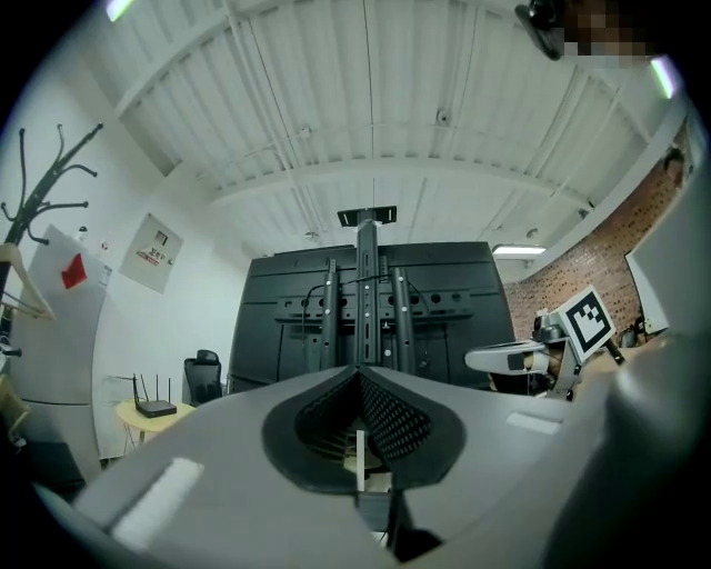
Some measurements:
Compute the depth of the spot at pixel x=266, y=160 in camera coordinates. I need it in cm.
135.9
Range to the spot at pixel x=382, y=137? I need it in cm.
119.5
what depth is the spot at pixel x=449, y=249 at
I need it in cm.
65.1
Can you tell if the spot at pixel x=287, y=370 is closer to the camera than the spot at pixel x=224, y=231?
yes
Let me know the depth of the spot at pixel x=291, y=299. I need it in cm.
56.9
What's the depth of the spot at pixel x=316, y=187 in this frame? I need it in cm.
170.3
